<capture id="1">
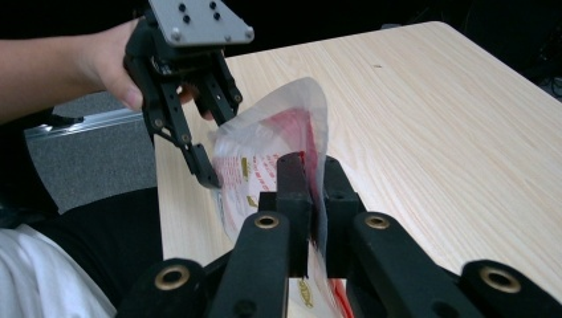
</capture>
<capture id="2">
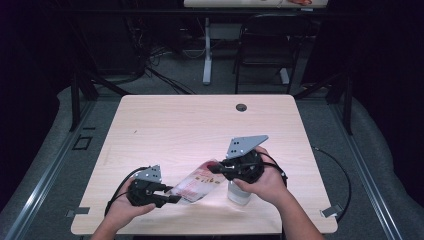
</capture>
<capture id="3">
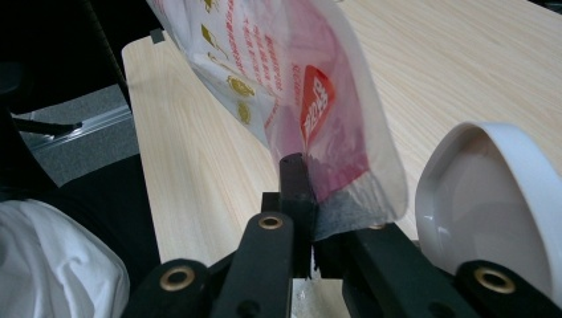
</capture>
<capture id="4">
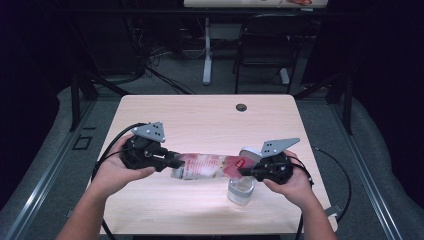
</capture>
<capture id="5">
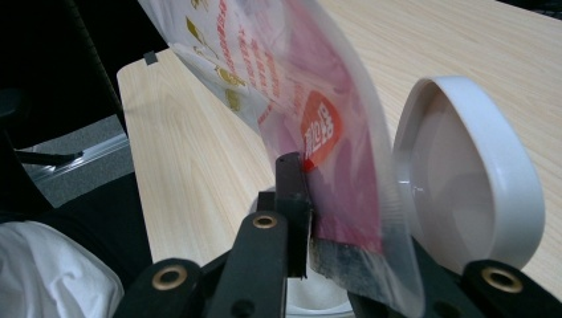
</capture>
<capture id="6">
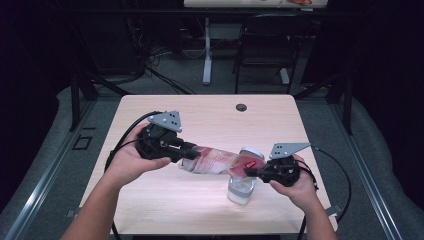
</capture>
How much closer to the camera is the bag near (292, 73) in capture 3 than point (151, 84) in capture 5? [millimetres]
380 mm.
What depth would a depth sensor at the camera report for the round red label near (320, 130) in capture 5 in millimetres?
83 mm.
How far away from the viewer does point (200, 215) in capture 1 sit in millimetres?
323 mm.
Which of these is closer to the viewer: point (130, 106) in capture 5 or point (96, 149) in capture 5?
Point (130, 106) in capture 5.
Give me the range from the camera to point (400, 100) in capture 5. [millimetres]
350 mm.
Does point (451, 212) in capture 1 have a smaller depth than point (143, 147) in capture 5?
Yes.
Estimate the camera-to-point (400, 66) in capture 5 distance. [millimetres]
390 mm.
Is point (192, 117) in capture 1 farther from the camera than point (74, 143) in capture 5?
No.
